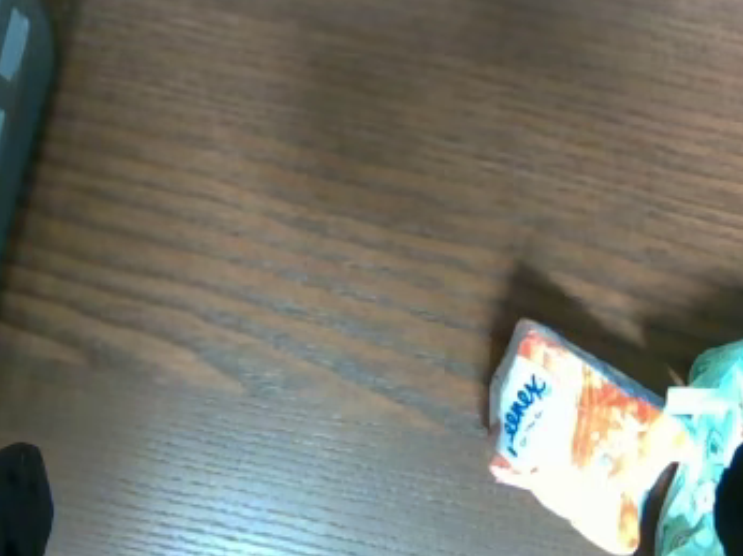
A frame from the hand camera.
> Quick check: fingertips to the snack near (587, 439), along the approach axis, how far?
95 mm.
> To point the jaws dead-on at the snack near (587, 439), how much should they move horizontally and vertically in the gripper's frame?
64 mm to the right; 79 mm down.
